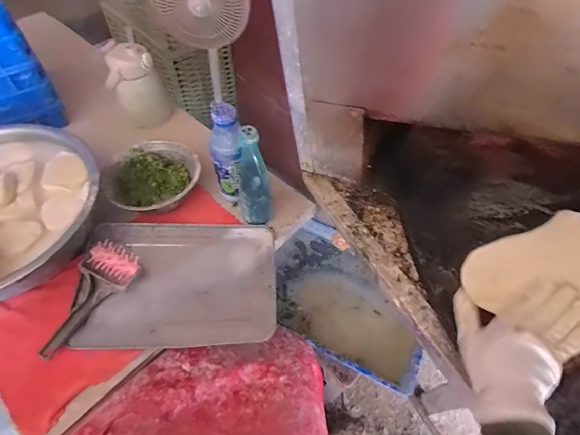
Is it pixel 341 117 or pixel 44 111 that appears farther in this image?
pixel 44 111

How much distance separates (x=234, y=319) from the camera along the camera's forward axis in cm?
57.9

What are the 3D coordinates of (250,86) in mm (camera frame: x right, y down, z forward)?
(-230, -765, 2024)

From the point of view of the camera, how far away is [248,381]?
1.858 ft

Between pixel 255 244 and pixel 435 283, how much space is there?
13.08 inches

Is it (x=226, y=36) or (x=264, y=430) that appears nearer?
(x=264, y=430)

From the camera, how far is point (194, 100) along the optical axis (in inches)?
58.22

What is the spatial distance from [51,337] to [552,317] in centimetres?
70.6

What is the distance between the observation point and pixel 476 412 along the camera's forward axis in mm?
343

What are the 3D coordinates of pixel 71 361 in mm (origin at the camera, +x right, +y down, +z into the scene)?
(-342, 227, 542)

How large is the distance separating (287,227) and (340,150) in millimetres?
202

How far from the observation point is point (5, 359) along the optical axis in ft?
1.754

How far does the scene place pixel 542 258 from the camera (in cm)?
45.3

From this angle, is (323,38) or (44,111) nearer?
(323,38)

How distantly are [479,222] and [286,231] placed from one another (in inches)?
13.82

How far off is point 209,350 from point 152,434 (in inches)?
5.69

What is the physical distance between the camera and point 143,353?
55.4 centimetres

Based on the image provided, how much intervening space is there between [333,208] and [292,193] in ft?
0.464

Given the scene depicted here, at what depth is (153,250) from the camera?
663 mm

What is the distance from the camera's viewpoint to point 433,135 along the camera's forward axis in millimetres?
582

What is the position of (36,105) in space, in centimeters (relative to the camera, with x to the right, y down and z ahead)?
(-57.4, -25.4, 78.3)

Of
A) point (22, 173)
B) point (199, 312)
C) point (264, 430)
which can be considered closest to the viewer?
point (264, 430)

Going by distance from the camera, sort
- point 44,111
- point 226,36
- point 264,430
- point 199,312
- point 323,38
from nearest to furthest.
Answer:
point 323,38 < point 264,430 < point 199,312 < point 44,111 < point 226,36
